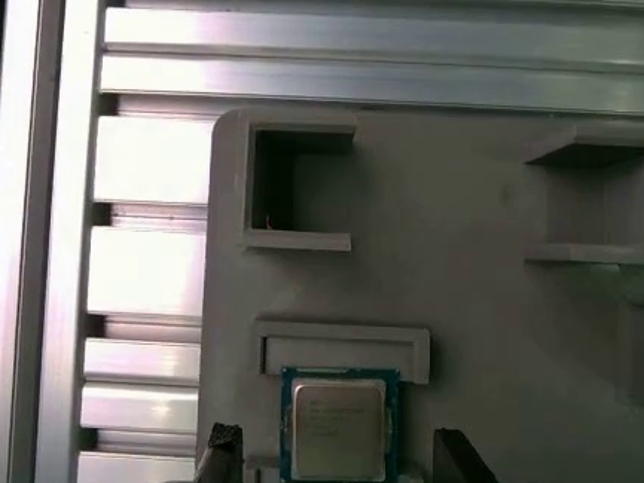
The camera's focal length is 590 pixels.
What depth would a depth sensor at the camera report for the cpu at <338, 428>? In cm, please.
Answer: 18.7 centimetres or so.
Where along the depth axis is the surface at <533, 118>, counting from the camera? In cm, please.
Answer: Looks like 21.2 centimetres.
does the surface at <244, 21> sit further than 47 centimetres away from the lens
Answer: No.
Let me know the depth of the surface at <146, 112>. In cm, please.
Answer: It's roughly 21.2 centimetres from the lens.
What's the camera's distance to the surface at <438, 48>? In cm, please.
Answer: The depth is 21.0 centimetres.
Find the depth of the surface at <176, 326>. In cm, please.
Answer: Around 21.0 centimetres.
